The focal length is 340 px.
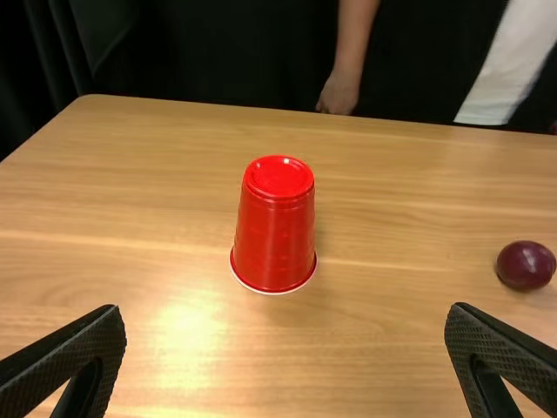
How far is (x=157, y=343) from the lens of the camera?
29.4cm

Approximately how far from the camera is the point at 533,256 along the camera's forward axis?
34.4 centimetres

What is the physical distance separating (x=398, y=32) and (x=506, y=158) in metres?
0.283

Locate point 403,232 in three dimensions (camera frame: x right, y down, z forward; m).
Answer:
(0.149, 0.031, 0.417)

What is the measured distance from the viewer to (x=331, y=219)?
16.81 inches

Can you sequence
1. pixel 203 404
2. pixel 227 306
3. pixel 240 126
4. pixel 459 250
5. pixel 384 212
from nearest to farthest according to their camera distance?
pixel 203 404, pixel 227 306, pixel 459 250, pixel 384 212, pixel 240 126

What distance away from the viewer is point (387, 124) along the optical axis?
0.624m

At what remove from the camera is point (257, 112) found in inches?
24.59

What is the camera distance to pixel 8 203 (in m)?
0.408

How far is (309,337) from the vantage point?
308 millimetres

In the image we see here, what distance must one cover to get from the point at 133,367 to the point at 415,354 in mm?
243

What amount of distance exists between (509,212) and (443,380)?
11.18 inches

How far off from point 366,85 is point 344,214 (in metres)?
0.335

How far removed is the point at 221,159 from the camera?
0.505m

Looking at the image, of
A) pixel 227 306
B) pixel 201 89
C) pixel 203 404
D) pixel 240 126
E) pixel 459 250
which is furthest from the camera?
pixel 201 89

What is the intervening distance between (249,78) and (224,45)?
7.5cm

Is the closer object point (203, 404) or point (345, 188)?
point (203, 404)

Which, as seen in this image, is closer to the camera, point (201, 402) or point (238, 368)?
point (201, 402)

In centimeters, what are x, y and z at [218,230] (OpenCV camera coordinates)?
(-7.3, 2.7, 40.0)

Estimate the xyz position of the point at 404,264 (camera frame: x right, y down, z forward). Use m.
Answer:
(0.137, 0.064, 0.380)

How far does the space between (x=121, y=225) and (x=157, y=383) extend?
0.192m

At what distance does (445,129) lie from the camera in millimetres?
627

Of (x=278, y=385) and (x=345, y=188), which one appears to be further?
(x=345, y=188)
